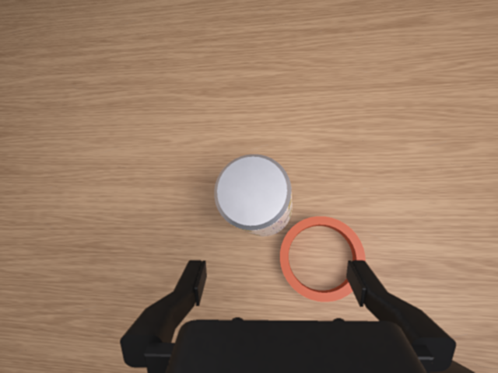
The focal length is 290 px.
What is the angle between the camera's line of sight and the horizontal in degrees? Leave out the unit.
75

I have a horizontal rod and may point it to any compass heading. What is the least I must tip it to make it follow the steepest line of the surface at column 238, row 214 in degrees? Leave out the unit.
0

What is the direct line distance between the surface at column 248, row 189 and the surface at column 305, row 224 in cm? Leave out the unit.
10

